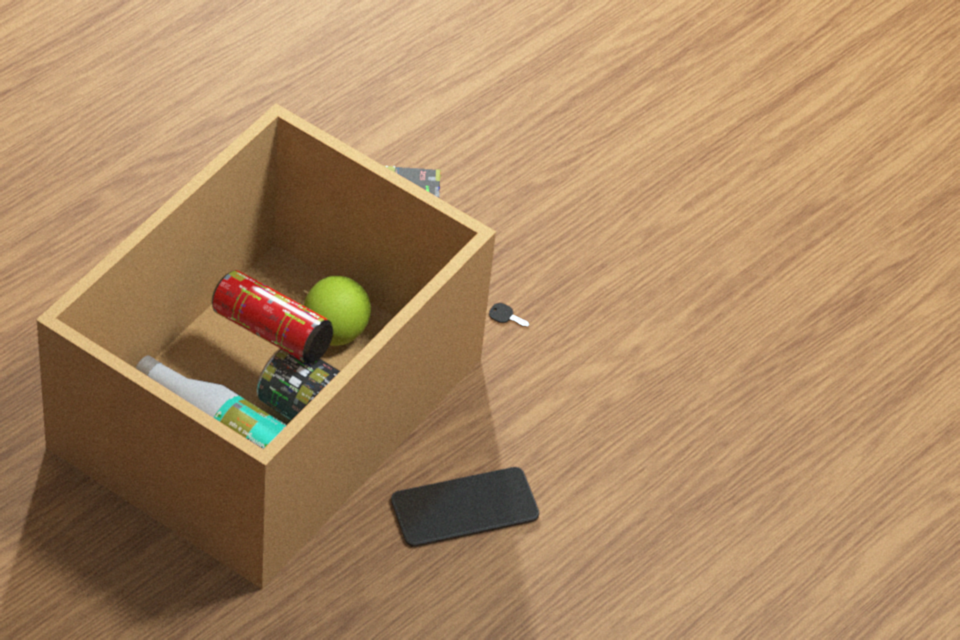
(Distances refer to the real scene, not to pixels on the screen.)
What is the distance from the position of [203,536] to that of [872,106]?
1060 mm

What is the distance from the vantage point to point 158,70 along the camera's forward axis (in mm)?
3495

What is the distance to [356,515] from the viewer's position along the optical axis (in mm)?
3090

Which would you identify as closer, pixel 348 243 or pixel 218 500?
pixel 218 500

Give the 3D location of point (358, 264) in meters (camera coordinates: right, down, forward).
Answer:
(-0.138, -0.063, 3.245)

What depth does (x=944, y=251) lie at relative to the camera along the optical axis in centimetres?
339.9

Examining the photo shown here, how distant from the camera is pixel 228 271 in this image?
128.10 inches

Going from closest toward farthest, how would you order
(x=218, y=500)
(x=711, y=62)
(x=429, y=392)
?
(x=218, y=500) → (x=429, y=392) → (x=711, y=62)

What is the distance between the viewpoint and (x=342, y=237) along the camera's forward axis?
3230 mm

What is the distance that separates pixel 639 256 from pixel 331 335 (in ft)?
1.432

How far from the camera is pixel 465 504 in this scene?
3.100 m

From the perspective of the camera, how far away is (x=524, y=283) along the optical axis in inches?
130.66

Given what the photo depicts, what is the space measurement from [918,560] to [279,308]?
0.747 m

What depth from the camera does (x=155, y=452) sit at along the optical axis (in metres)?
2.973

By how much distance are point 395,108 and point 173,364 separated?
1.581ft

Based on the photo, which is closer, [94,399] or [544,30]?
[94,399]

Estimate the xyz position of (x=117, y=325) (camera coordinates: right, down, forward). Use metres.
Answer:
(-0.391, 0.006, 3.083)
